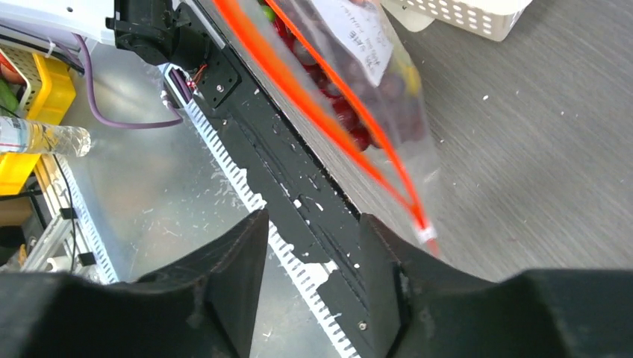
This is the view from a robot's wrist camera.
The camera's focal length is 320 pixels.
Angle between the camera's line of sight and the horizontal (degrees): 63
